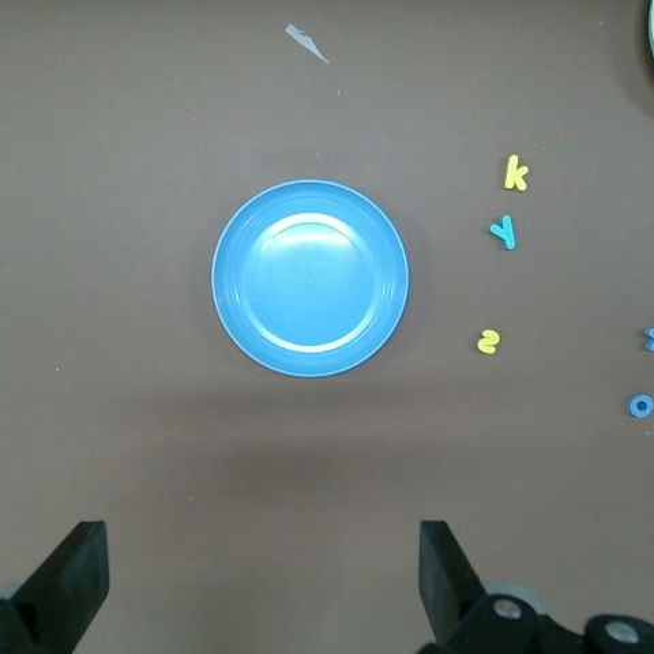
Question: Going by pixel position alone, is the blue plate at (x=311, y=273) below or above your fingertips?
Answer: Above

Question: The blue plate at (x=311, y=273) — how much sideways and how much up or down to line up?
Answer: 0.023 m to the right, 0.090 m up

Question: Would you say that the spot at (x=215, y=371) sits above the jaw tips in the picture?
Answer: Yes

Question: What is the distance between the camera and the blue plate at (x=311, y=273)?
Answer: Approximately 0.547 m

